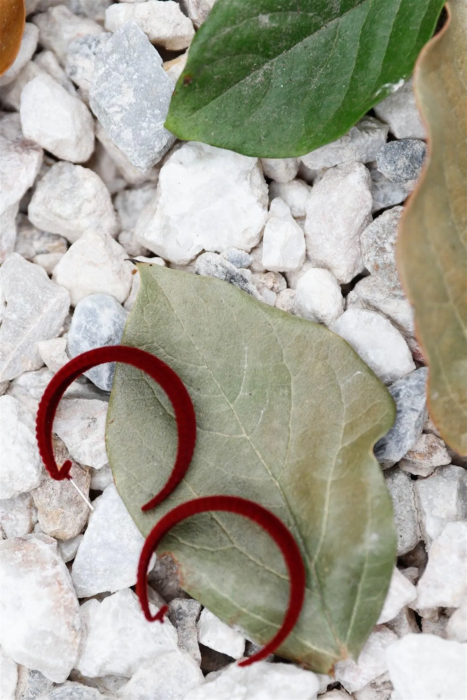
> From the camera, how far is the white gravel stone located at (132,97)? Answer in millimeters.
311 millimeters or so.
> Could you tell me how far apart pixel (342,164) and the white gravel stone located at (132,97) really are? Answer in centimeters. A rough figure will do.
I get 7 centimeters.
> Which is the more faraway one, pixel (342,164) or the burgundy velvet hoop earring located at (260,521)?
That's pixel (342,164).
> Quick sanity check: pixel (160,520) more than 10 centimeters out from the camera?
yes
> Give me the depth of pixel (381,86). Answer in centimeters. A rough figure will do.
Its depth is about 29 centimeters.
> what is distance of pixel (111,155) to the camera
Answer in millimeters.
Somewhere near 334 millimeters.
